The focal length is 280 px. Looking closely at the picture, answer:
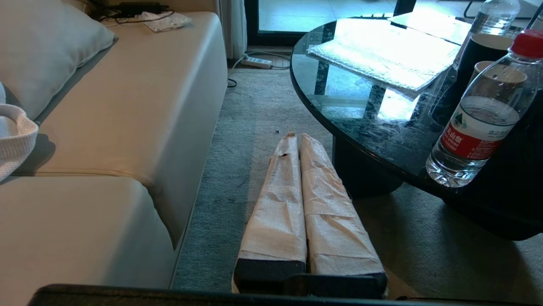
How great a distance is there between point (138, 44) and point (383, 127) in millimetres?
666

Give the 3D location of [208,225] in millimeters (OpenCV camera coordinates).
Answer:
(-195, 207, 851)

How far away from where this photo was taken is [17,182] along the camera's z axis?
413 mm

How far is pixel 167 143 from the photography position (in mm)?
516

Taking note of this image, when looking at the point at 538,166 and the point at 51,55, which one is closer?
the point at 538,166

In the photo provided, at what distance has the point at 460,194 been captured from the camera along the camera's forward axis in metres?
0.395

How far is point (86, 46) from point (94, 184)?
1.339ft

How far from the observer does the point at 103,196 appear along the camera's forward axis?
0.402m

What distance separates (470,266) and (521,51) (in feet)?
2.310

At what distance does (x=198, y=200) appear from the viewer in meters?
0.918

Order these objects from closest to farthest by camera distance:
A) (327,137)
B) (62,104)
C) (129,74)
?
1. (62,104)
2. (129,74)
3. (327,137)

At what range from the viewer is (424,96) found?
589mm

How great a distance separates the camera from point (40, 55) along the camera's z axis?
526 millimetres

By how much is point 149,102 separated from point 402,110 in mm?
514

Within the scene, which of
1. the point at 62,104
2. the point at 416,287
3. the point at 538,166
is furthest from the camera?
the point at 416,287

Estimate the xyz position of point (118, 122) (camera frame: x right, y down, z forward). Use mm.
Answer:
(-289, -67, 517)

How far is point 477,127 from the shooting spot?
331 millimetres

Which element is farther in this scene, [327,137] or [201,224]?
[327,137]

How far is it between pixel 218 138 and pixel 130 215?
77.9cm

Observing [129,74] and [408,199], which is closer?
[129,74]

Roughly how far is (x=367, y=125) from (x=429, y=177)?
0.477 ft

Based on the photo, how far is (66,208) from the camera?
378mm

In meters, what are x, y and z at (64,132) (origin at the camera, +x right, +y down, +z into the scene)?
(-0.375, -0.046, 0.494)
